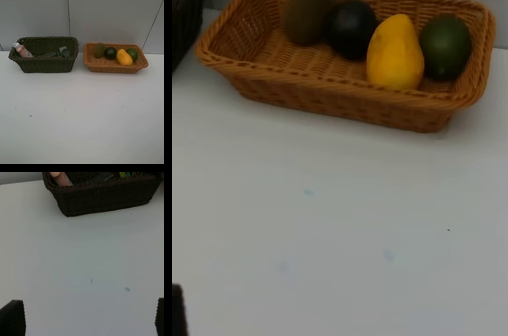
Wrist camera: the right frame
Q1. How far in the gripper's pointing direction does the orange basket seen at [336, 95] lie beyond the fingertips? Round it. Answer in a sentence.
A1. Ignoring sideways offset, the orange basket seen at [336, 95] is ahead of the fingertips along the gripper's pointing direction by 17 in.

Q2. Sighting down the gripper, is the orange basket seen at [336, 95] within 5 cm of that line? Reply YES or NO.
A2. NO

